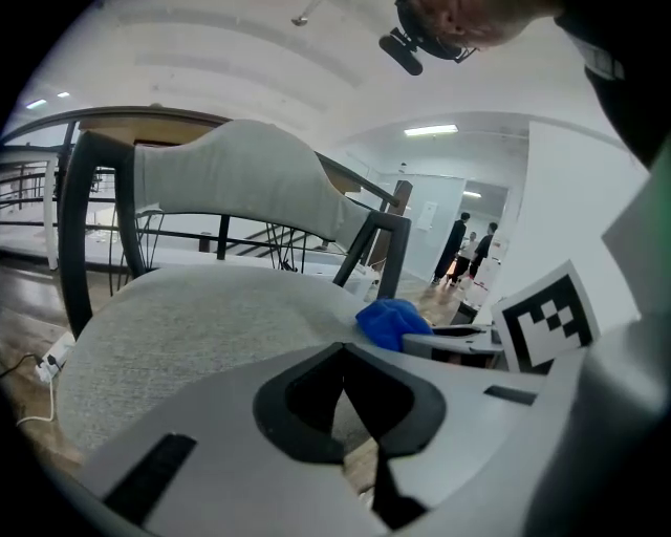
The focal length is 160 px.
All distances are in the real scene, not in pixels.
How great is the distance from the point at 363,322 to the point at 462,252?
497.4 cm

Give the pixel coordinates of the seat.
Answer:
(189, 337)

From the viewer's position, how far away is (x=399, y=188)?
1.68 m

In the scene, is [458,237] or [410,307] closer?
[410,307]

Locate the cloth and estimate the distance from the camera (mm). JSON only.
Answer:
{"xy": [393, 321], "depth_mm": 190}

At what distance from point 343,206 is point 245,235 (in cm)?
235.4

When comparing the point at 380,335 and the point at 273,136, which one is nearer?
the point at 380,335

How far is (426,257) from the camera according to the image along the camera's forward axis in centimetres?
328.9

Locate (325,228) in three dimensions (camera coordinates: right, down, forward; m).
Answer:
(-0.036, -0.103, 0.417)

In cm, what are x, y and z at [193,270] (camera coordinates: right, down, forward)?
(-25.8, 0.6, 22.3)

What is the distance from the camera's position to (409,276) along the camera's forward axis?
327.6 centimetres

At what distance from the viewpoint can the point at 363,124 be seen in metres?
2.20

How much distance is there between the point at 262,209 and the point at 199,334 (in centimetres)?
34.5

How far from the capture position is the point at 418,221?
3.42 meters

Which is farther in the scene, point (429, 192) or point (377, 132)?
point (429, 192)

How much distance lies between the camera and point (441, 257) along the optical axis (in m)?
3.16

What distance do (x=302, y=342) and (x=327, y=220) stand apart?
32.5 cm

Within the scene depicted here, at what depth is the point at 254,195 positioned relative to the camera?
0.35 meters

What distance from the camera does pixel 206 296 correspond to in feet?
0.57

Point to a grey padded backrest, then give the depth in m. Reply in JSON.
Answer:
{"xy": [241, 173], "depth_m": 0.315}
